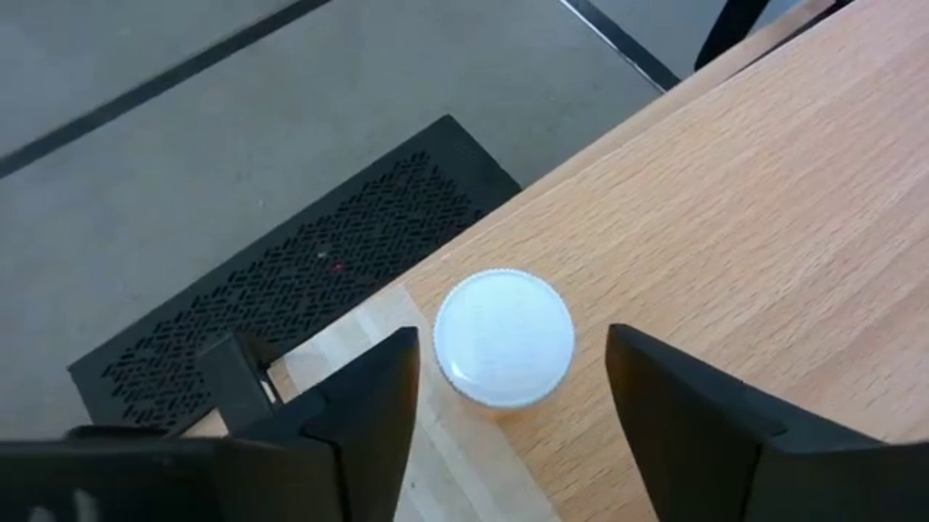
Input: the white cap near 504,328, width
1. 0.026 metres
2. 0.016 metres
Output: 1. 0.026 metres
